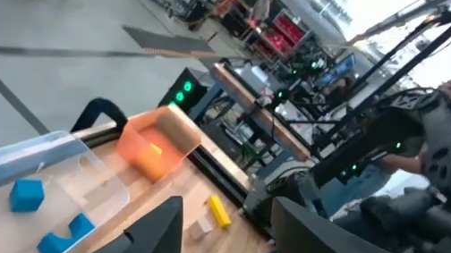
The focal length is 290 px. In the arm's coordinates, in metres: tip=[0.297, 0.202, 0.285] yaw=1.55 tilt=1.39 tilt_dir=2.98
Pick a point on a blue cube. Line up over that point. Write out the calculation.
Blue cube: pixel (28, 193)
Spot straight below the gripper: below the picture
Offset right in the picture ≈ -0.093 m
Offset up in the picture ≈ 0.196 m
Picture right, in the arm's axes = (cos(yaw), sin(yaw)) = (cos(1.55), sin(1.55)) = (0.021, 1.000)
Picture up, in the arm's axes = (-sin(yaw), cos(yaw)) = (-1.000, 0.021)
Move = offset right × picture right + offset up × picture up = -0.093 × (0.021, 1.000) + 0.196 × (-1.000, 0.021) = (-0.198, -0.089) m
Target = tip + move = (0.297, 0.202) + (-0.198, -0.089) = (0.099, 0.113) m
Distance to move = √((-0.198)² + (-0.089)²) = 0.217 m
Lined up before moving (within 0.02 m)? 0.217 ≥ 0.02, so no
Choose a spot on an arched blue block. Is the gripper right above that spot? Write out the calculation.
Arched blue block: pixel (54, 244)
Spot straight below the gripper: below the picture
Offset right in the picture ≈ -0.035 m
Offset up in the picture ≈ 0.147 m
Picture right, in the arm's axes = (cos(yaw), sin(yaw)) = (cos(1.55), sin(1.55)) = (0.021, 1.000)
Picture up, in the arm's axes = (-sin(yaw), cos(yaw)) = (-1.000, 0.021)
Move = offset right × picture right + offset up × picture up = -0.035 × (0.021, 1.000) + 0.147 × (-1.000, 0.021) = (-0.148, -0.032) m
Target = tip + move = (0.297, 0.202) + (-0.148, -0.032) = (0.149, 0.170) m
Distance to move = √((-0.148)² + (-0.032)²) = 0.151 m
Lined up (within 0.02 m)? 0.151 ≥ 0.02, so no
